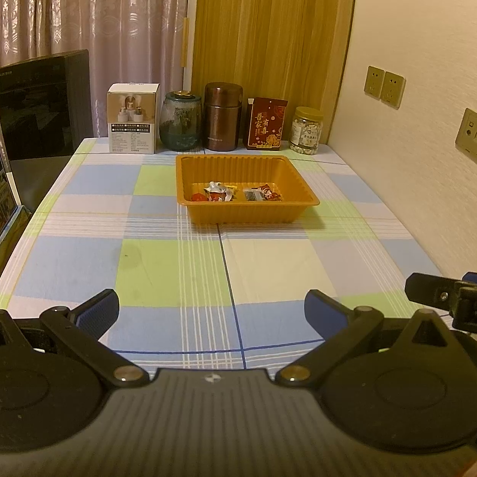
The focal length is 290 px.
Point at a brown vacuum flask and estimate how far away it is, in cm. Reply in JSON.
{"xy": [222, 97], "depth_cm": 73.6}
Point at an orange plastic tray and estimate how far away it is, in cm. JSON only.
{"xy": [246, 171], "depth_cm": 67.4}
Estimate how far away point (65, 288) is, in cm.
38.9
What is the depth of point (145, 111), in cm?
69.9
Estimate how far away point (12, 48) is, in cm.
116.7
